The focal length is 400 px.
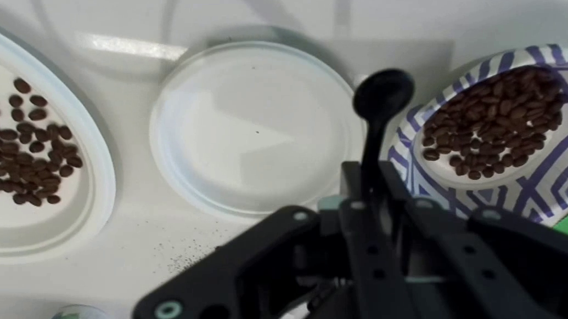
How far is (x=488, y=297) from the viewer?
0.079m

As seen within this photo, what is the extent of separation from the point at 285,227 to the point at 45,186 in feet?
0.885

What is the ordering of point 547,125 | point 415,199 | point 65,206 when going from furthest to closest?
point 65,206 > point 547,125 > point 415,199

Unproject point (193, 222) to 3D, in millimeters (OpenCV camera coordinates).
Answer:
(-76, 53, 343)

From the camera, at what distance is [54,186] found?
314 millimetres

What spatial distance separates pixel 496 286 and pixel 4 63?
0.927 ft

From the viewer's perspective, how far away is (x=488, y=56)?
0.255 meters

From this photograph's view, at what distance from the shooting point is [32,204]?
326mm

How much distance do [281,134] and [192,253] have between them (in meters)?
0.151

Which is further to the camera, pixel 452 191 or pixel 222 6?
pixel 452 191

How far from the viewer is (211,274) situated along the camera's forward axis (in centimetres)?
9.6

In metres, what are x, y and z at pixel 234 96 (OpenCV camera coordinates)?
(-0.033, -0.043, 0.270)

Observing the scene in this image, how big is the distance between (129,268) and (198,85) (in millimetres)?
207

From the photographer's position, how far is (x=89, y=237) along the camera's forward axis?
1.074 feet

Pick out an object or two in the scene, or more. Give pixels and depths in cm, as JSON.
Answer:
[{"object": "small plate", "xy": [246, 170], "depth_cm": 30.8}, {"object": "dark spoon", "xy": [377, 122], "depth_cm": 14.4}]

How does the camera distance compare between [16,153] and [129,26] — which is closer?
[129,26]

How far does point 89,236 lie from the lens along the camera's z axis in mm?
326

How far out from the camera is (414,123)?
0.245m
